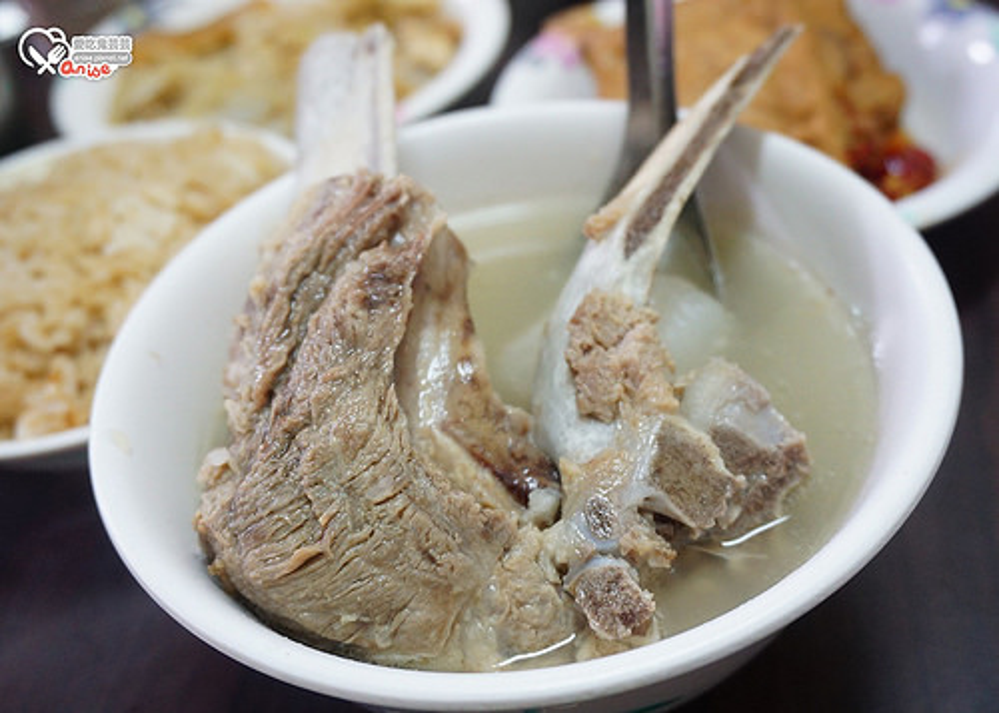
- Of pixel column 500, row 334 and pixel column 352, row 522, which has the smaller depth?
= pixel column 352, row 522
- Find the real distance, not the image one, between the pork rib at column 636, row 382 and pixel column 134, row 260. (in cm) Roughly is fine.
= 15
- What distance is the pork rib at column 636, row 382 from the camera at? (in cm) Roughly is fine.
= 22
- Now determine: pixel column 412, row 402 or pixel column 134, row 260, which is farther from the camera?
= pixel column 134, row 260
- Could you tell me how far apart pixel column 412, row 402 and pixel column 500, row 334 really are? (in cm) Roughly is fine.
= 5
